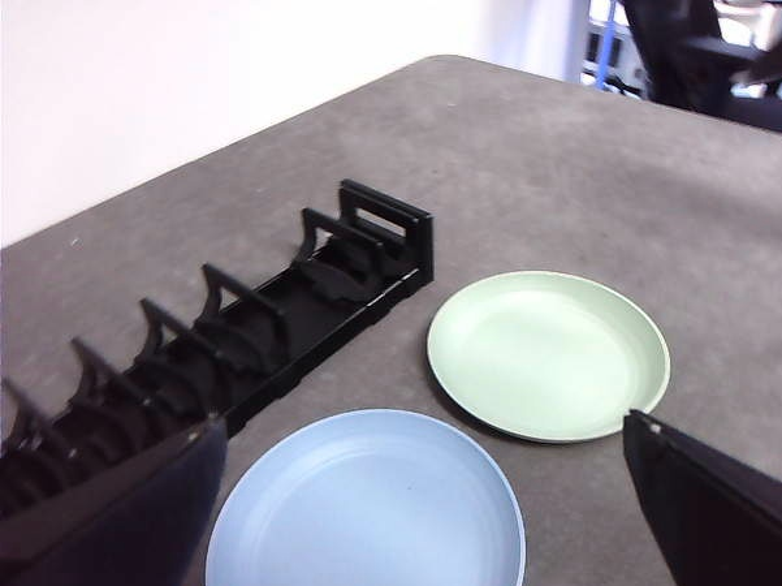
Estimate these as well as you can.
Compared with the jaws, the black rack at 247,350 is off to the left.
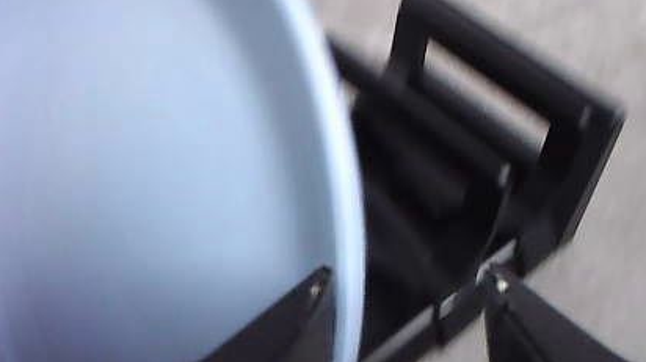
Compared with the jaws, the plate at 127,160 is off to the left.
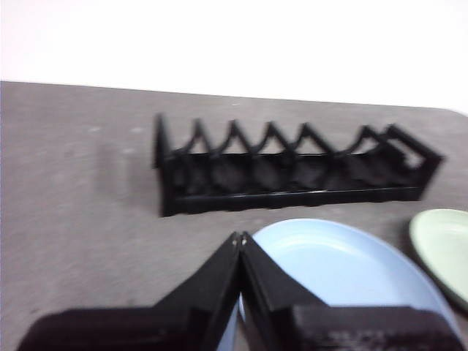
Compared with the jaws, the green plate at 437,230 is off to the right.
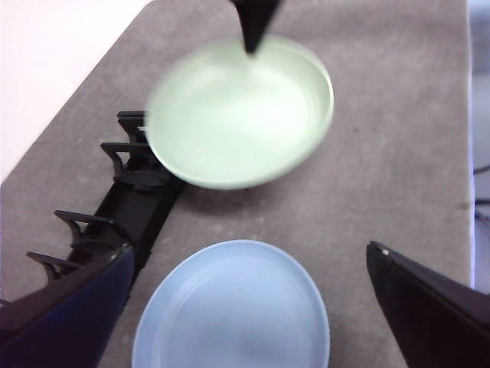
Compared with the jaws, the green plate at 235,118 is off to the left.
